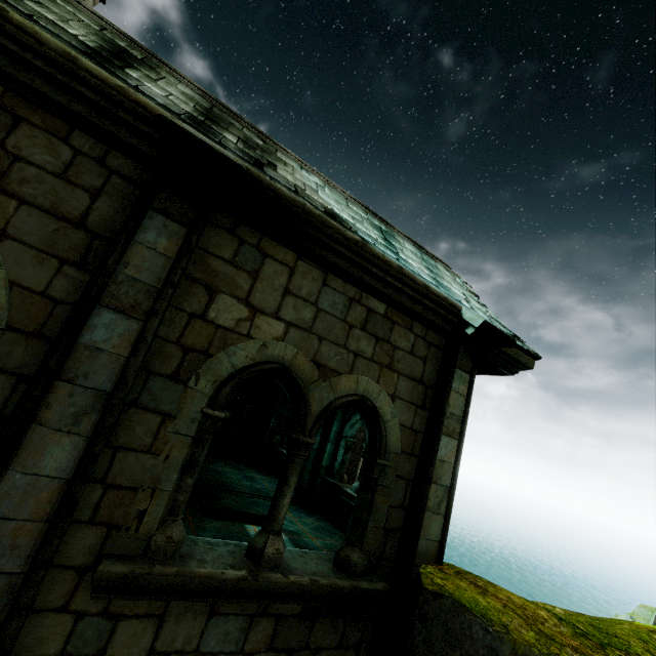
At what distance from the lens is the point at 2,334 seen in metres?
2.31

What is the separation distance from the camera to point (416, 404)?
419 centimetres

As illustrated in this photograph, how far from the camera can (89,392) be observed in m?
2.42

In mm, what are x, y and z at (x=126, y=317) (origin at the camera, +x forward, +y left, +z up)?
(2572, 1580, 84)

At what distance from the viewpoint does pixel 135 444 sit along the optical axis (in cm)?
266

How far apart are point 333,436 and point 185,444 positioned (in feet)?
24.0

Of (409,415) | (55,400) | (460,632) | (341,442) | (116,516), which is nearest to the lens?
(55,400)

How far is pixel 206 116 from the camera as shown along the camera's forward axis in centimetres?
404

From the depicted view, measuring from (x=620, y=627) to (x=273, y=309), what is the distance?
17.7 ft

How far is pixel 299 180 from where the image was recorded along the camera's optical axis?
459cm

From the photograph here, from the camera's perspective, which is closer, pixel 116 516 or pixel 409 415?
pixel 116 516

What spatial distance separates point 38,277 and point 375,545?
4102 millimetres

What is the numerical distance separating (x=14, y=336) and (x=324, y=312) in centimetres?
257

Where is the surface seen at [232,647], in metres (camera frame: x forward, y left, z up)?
(2.88, 0.84, -2.80)

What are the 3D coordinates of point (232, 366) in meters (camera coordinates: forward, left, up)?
(3.08, 0.90, -0.36)

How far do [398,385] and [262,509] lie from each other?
5.81 metres

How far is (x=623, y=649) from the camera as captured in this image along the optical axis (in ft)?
10.1

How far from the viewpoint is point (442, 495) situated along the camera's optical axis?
4051 mm

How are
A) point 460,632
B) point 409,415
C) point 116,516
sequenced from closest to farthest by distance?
1. point 116,516
2. point 460,632
3. point 409,415

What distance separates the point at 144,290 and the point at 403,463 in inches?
133

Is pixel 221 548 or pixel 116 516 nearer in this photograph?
pixel 116 516

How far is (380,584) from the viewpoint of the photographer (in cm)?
349

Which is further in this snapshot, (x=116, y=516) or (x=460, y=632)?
(x=460, y=632)
